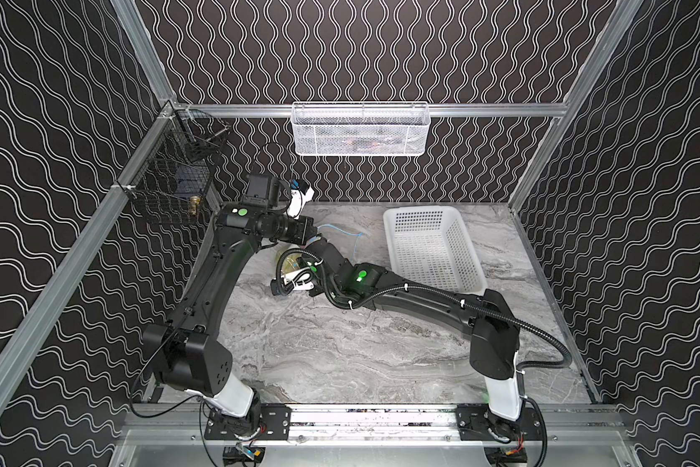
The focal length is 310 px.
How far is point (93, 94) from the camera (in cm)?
66.0
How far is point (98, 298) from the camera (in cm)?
67.9
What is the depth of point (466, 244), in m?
0.996
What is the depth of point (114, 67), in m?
0.727
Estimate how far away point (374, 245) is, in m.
1.109
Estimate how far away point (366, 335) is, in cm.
90.4
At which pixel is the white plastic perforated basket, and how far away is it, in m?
(430, 246), 1.096 m
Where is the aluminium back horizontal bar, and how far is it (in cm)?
(180, 109), 92.5 cm
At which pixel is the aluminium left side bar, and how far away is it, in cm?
(103, 212), 66.6 cm
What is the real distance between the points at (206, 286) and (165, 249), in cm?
57.0
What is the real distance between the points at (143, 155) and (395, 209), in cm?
74.6
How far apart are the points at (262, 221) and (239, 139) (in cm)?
61.9
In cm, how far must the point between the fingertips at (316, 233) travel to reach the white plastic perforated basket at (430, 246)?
47.9
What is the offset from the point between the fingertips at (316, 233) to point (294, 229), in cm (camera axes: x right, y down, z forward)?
-3.8, -0.7, -10.3
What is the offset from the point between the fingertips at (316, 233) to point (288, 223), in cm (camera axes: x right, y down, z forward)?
-4.9, -2.0, -11.7
